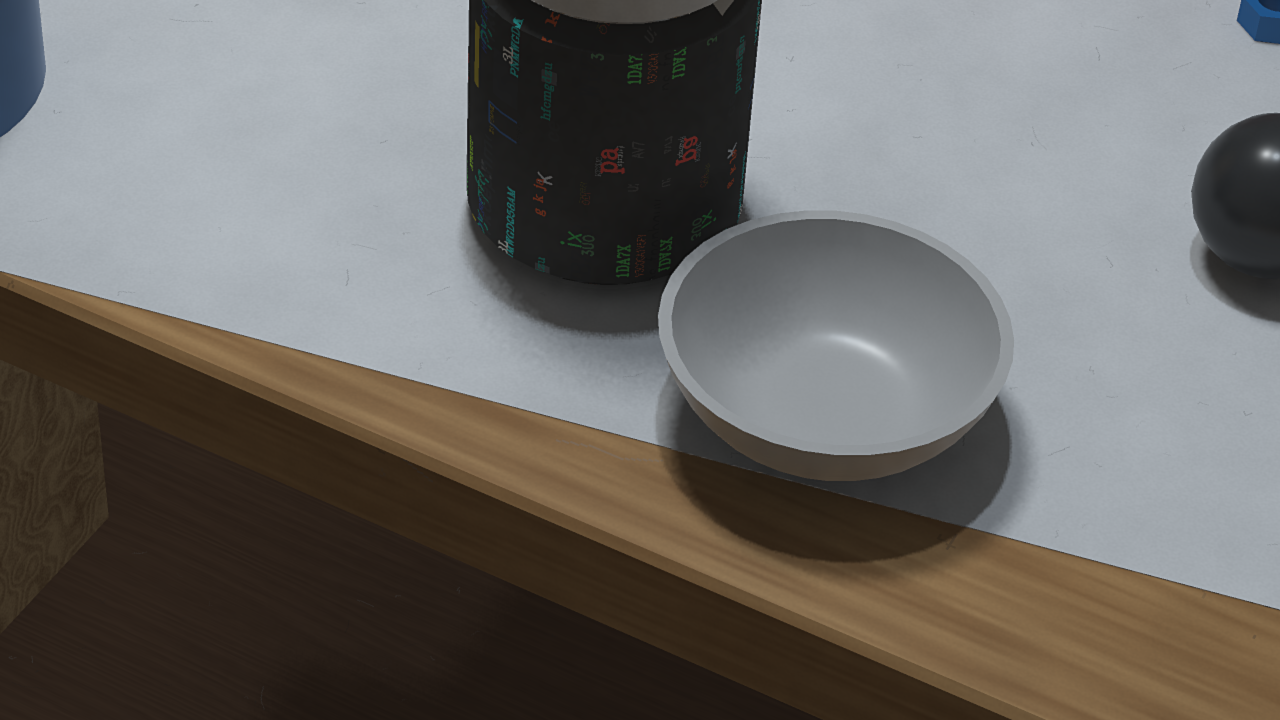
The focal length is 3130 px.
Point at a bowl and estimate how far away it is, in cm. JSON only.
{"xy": [834, 342], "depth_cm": 73.1}
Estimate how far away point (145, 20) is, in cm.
81.2
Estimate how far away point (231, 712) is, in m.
1.723
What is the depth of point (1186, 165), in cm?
79.0
